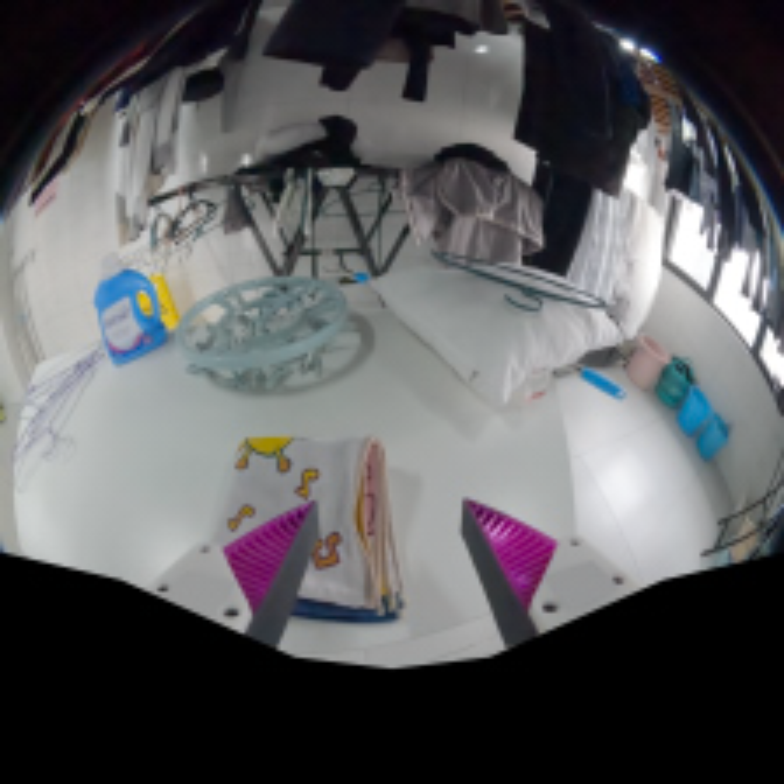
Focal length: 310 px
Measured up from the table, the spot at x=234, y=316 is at 48 millimeters.
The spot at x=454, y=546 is 0 millimeters above the table.
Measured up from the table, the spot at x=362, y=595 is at 48 millimeters.
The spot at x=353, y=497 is 58 millimeters above the table.
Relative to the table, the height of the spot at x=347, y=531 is 49 millimeters.
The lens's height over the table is 305 millimeters.
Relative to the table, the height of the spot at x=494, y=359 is 90 millimeters.
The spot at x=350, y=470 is 63 millimeters above the table.
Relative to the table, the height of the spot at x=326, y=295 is 67 millimeters.
